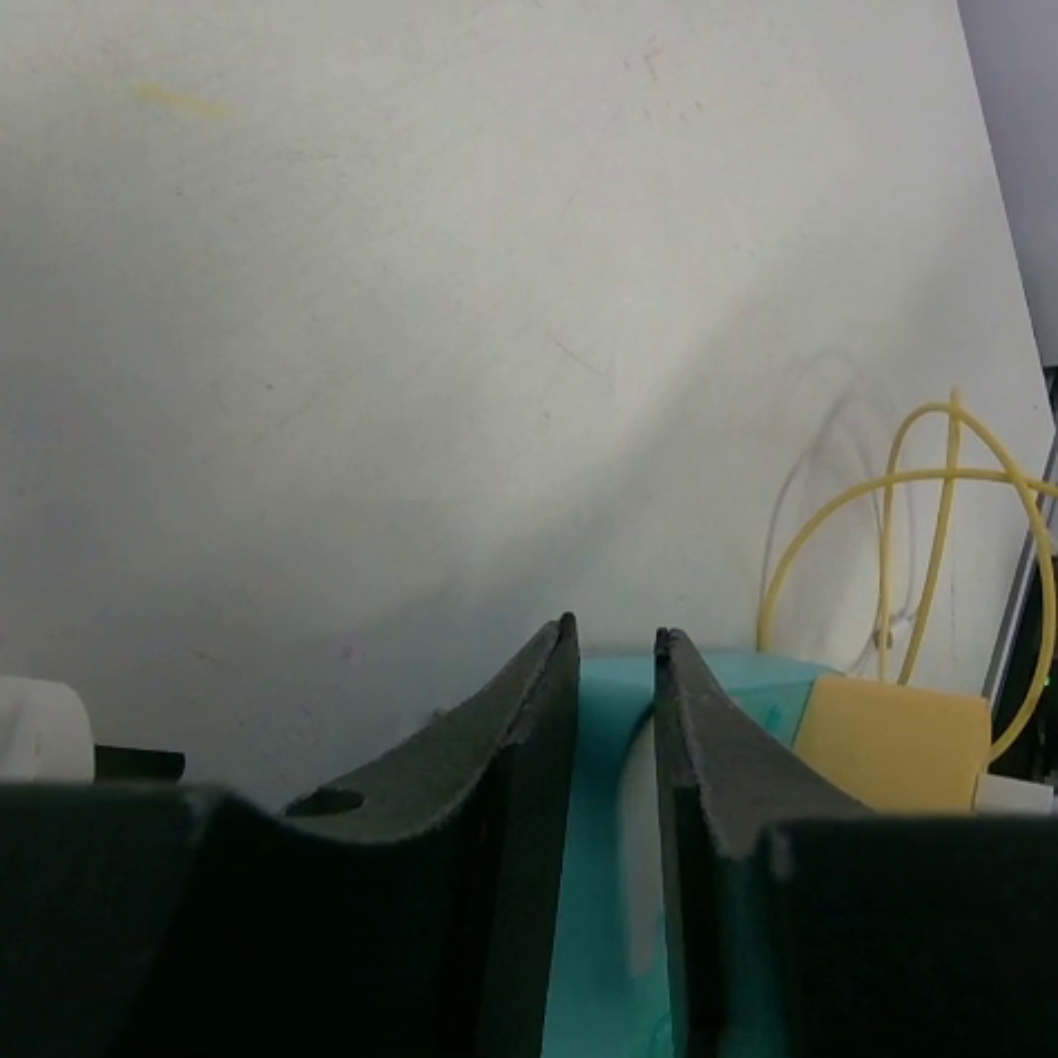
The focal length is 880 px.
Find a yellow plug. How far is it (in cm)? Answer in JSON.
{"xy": [898, 746], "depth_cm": 20.0}
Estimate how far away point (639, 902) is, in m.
0.151
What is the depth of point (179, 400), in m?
0.139
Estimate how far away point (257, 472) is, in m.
0.149
